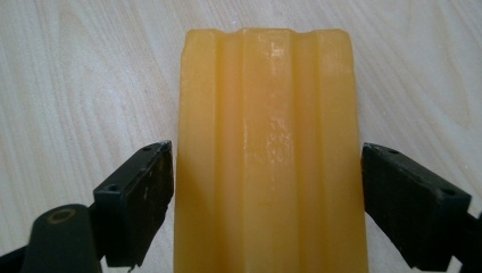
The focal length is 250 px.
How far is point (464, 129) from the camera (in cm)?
12.6
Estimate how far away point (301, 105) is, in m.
0.100
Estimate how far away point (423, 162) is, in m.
0.124
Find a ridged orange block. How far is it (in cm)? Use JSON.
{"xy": [267, 154], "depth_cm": 8.1}
